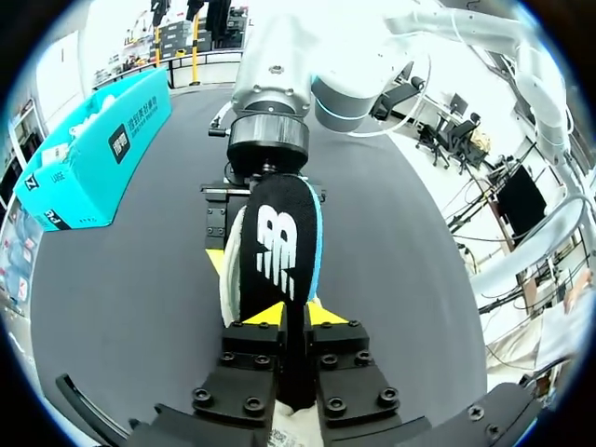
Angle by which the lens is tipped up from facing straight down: 36°
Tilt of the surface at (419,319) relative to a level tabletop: 0°
